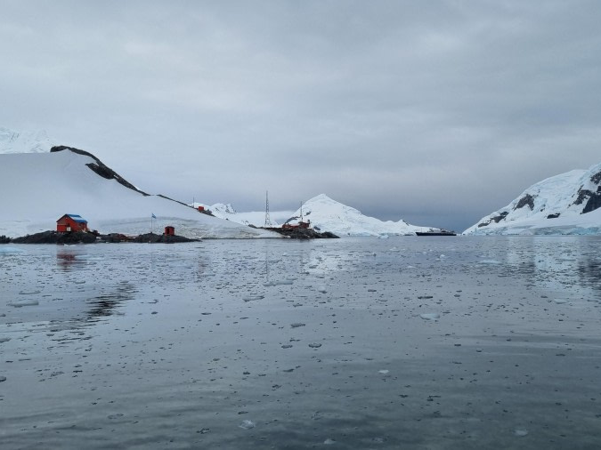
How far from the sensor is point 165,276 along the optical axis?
2171cm

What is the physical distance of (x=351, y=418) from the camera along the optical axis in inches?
198

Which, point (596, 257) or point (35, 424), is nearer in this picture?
point (35, 424)

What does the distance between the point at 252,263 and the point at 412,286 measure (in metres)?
14.5

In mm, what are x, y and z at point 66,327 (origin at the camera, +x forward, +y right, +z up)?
(9994, -4861, -2138)

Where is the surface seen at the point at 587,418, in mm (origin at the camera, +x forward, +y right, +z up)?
(4959, 2949, -1994)

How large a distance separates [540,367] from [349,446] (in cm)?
390

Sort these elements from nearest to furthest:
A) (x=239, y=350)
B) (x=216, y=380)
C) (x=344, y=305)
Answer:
1. (x=216, y=380)
2. (x=239, y=350)
3. (x=344, y=305)

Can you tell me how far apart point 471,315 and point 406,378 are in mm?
5444

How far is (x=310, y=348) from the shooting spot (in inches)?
325

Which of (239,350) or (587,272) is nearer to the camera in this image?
(239,350)

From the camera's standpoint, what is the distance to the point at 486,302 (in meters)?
13.1

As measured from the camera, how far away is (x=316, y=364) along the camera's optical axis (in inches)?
285

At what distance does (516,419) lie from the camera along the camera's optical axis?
16.2ft

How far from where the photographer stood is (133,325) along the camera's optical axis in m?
10.2

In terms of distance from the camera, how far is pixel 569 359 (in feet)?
24.0

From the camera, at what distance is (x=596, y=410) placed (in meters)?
5.18

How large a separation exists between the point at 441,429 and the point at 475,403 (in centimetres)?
92

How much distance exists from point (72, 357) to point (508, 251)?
4902cm

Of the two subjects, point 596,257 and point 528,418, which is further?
point 596,257

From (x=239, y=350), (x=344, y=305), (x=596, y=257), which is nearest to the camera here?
(x=239, y=350)

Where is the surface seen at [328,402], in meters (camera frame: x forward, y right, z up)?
(5.55, 0.33, -2.05)

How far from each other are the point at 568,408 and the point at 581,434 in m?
0.70
